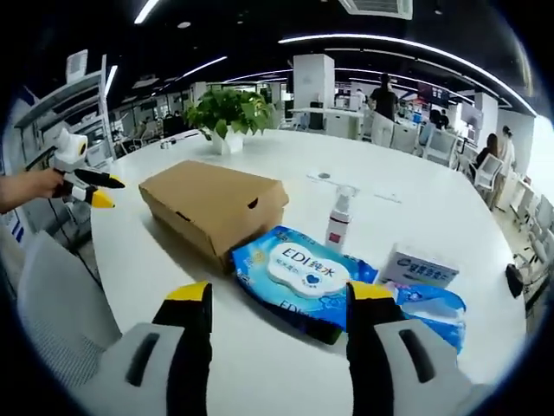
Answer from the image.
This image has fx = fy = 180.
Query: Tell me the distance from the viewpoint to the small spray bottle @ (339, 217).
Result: 222 mm
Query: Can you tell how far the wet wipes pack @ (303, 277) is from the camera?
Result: 199 mm
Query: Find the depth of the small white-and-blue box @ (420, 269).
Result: 179 mm
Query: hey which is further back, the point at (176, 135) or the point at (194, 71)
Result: the point at (194, 71)
